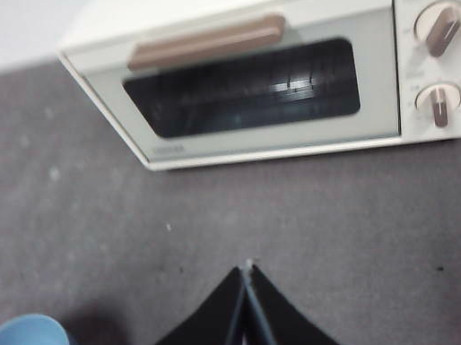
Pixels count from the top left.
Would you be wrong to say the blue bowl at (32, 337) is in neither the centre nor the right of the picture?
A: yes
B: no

B: no

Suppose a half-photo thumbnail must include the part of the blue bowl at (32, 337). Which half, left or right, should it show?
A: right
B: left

B: left

